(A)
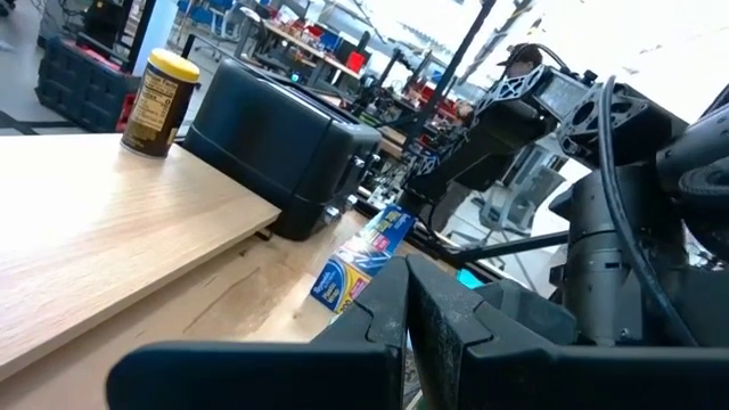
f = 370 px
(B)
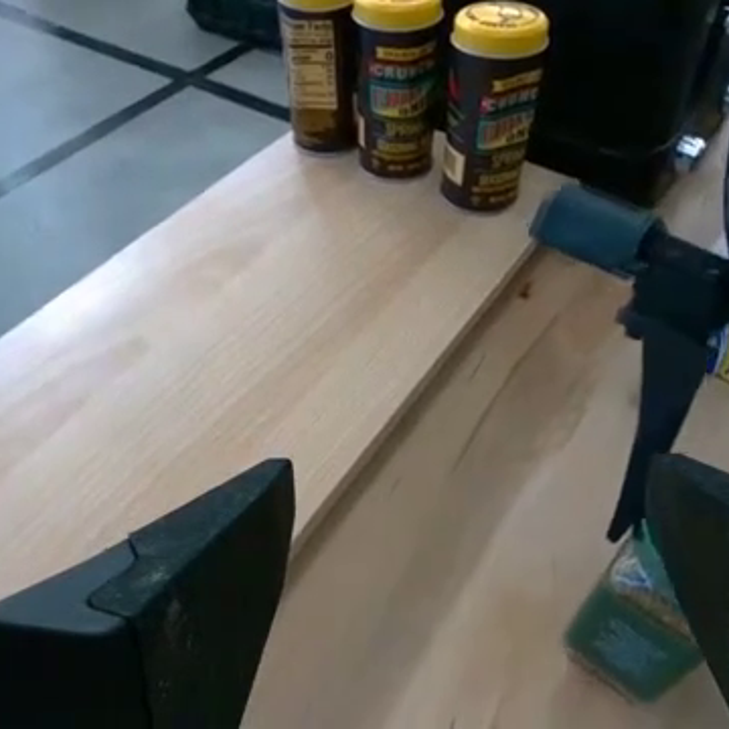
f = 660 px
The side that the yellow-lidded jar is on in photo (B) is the right.
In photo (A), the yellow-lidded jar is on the left.
